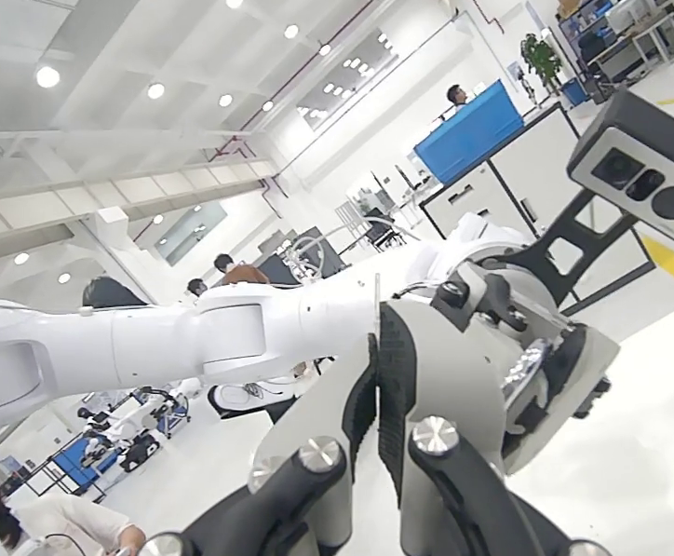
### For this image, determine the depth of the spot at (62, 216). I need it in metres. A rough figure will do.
Roughly 5.18 m.

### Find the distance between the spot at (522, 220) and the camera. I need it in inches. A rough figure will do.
The camera is 81 in from the spot at (522, 220).

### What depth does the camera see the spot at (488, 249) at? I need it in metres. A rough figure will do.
The depth is 0.29 m.

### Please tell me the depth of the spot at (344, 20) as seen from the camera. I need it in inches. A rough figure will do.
Its depth is about 266 in.

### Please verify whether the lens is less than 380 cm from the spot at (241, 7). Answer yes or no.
no

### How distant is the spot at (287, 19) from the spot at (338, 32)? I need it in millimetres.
That's roughly 981 mm.

